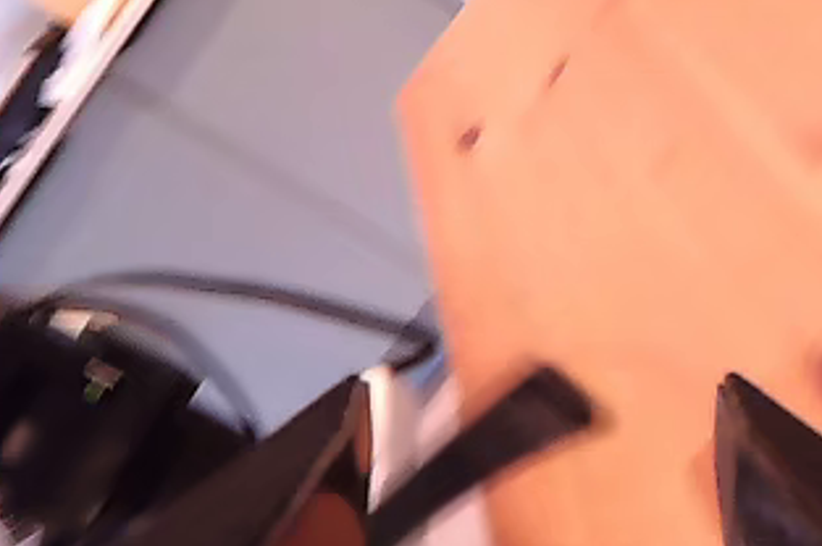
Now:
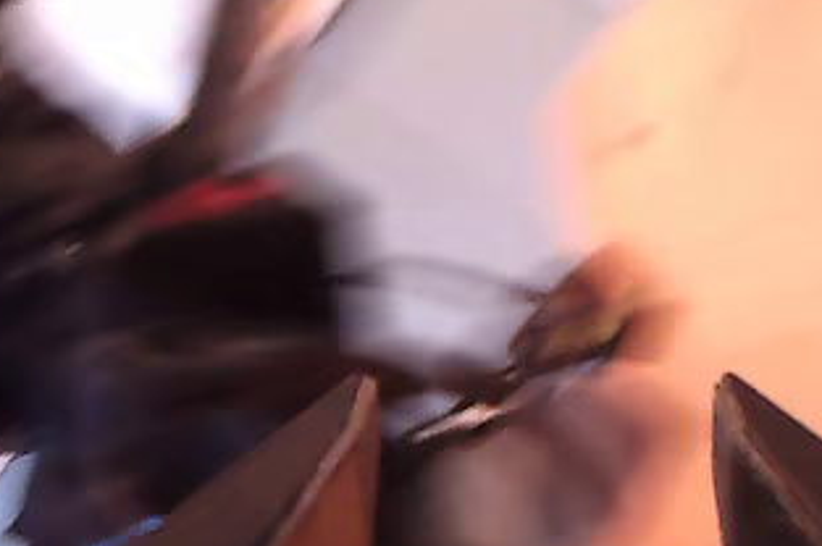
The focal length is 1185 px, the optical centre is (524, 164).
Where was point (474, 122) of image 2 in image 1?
[294, 131]
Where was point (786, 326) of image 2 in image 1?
[635, 327]
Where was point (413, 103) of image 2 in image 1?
[229, 114]
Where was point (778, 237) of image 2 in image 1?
[622, 236]
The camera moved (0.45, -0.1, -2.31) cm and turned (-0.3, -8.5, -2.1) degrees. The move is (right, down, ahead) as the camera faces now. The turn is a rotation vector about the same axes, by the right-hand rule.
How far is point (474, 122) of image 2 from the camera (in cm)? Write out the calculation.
Same point in image 1: (294, 131)
Lens distortion: small
With the camera's turn undone = (294, 131) rotated by (0.3, 8.5, 2.1) degrees = (474, 120)
Shift in y = 120 − 122 = -2 px, too small to triangulate
Depth by eye ≈ 226.0 cm
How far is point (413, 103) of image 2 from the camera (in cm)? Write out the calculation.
Same point in image 1: (229, 114)
Lens distortion: small
With the camera's turn undone = (229, 114) rotated by (0.3, 8.5, 2.1) degrees = (412, 102)
Shift in x = 412 − 413 = -1 px, too small to triangulate
Depth by eye ≈ 224.8 cm
